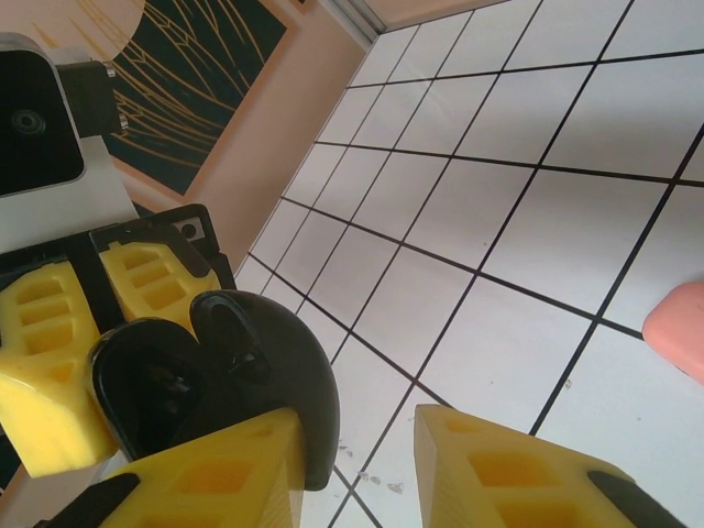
The distance between the lens and the point at [248, 330] is 3.5 inches.
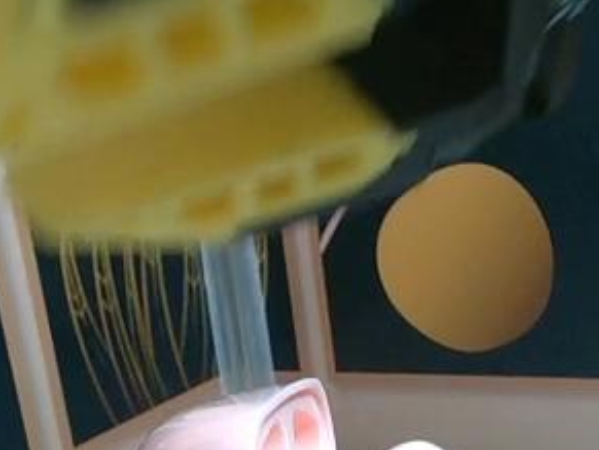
The distance between the lens and the point at [385, 436] is 32.7 inches.
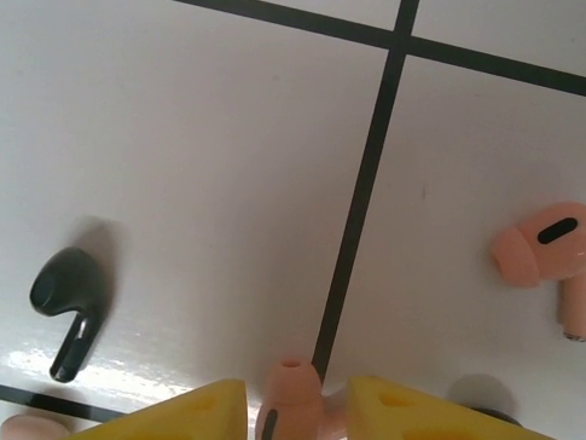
The distance between the lens and the point at [466, 15] is 4.0 inches.
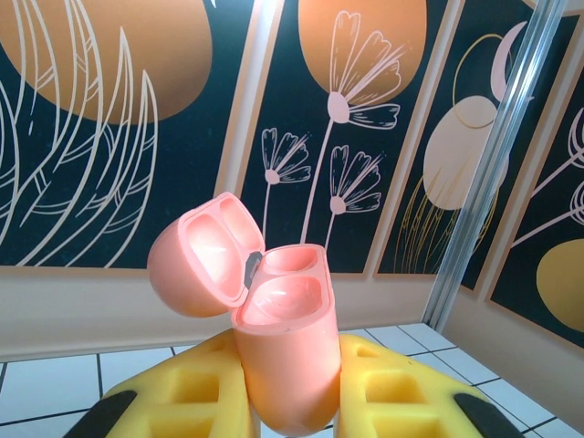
The distance between the lens and the point at [242, 377] is 2.7 inches.
